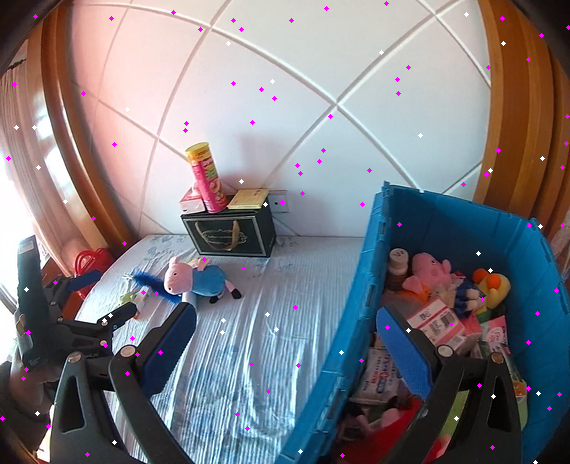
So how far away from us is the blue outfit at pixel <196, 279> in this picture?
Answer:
~57.5 cm
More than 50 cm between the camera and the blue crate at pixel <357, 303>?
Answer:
no
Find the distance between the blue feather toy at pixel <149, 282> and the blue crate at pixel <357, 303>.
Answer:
~72.7 cm
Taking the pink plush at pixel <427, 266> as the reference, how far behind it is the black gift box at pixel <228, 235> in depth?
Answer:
~27.7 cm
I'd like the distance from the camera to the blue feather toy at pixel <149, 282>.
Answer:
~67.6 cm
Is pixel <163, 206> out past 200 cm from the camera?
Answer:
no
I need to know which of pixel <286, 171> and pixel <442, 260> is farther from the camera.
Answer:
pixel <286, 171>
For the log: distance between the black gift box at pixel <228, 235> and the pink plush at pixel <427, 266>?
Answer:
~56.7 cm
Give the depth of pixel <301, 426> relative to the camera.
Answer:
~13.8 cm
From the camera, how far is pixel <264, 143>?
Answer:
~58.8 cm
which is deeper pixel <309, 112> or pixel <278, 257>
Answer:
pixel <278, 257>
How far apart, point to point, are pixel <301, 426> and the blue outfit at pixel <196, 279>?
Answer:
~51.1 cm
